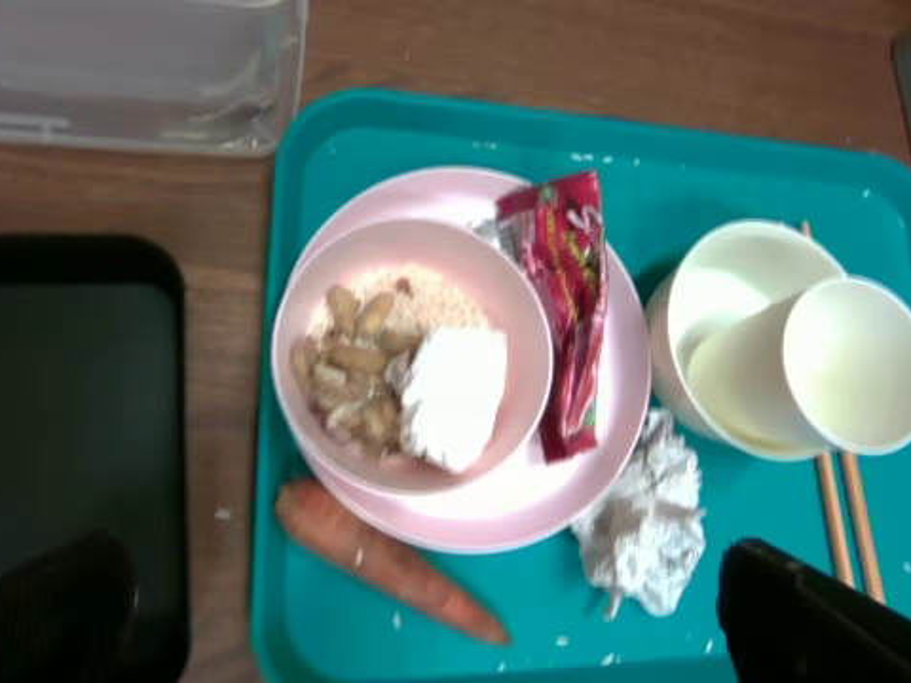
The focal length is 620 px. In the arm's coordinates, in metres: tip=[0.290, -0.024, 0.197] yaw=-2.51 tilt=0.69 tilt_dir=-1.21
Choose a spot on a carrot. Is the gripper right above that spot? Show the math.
Carrot: pixel (323, 528)
Where the gripper would land: (335, 502)
Error right in the picture ≈ -0.005 m
Error up in the picture ≈ -0.010 m
Picture right, in the arm's axes = (cos(yaw), sin(yaw)) = (cos(-2.51), sin(-2.51)) = (-0.807, -0.590)
Picture up, in the arm's axes = (-sin(yaw), cos(yaw)) = (0.590, -0.807)
Move = error right × picture right + error up × picture up = -0.005 × (-0.807, -0.590) + (-0.010) × (0.590, -0.807) = (-0.002, 0.011) m
Target = tip + move = (0.290, -0.024) + (-0.002, 0.011) = (0.288, -0.013) m
Distance to move = √((-0.002)² + 0.011²) = 0.011 m
Lined up (within 0.02 m)? 0.011 < 0.02, so yes
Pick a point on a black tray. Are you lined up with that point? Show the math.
Black tray: pixel (2, 338)
Where the gripper would land: (335, 502)
Error right in the picture ≈ -0.146 m
Error up in the picture ≈ 0.067 m
Picture right, in the arm's axes = (cos(yaw), sin(yaw)) = (cos(-2.51), sin(-2.51)) = (-0.807, -0.590)
Picture up, in the arm's axes = (-sin(yaw), cos(yaw)) = (0.590, -0.807)
Move = error right × picture right + error up × picture up = -0.146 × (-0.807, -0.590) + 0.067 × (0.590, -0.807) = (0.157, 0.032) m
Target = tip + move = (0.290, -0.024) + (0.157, 0.032) = (0.447, 0.008) m
Distance to move = √(0.157² + 0.032²) = 0.160 m
Lined up (within 0.02 m)? 0.160 ≥ 0.02, so no
